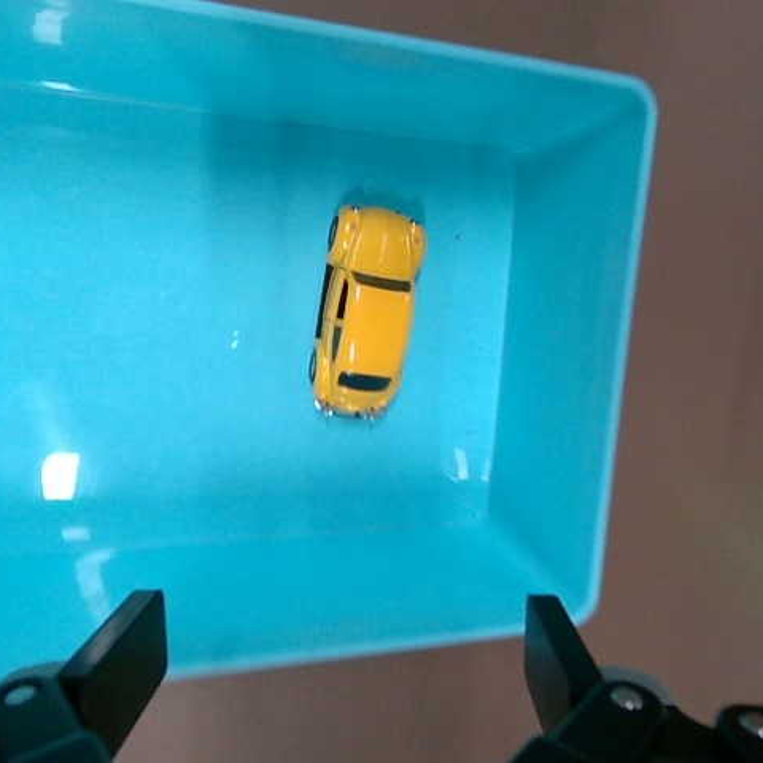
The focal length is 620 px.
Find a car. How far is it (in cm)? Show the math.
Pixel: (377, 245)
Edges: (352, 416), (381, 208)
Span in pixels = √((381 - 352)² + (416 - 208)²) = 210 px
Actual span ≈ 10.6 cm
Distance from the camera = focal length × actual span / span in pixels = 620 × 10.6 / 210 = 31.3 cm
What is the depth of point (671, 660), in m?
0.445
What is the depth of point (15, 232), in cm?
27.9
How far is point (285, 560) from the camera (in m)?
0.320
